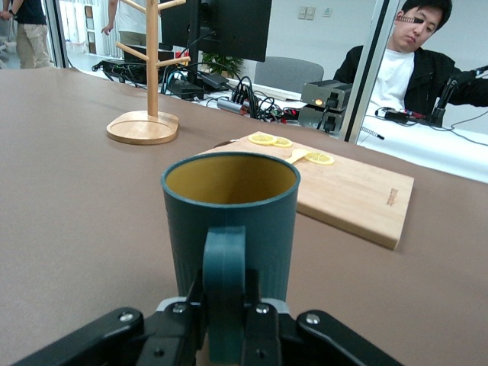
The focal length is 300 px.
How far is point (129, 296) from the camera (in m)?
0.247
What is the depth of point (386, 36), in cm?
57.8
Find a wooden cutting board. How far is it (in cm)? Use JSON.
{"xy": [361, 198], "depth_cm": 43.2}
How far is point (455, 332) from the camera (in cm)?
25.6
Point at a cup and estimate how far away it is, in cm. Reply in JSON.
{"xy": [227, 242], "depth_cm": 12.5}
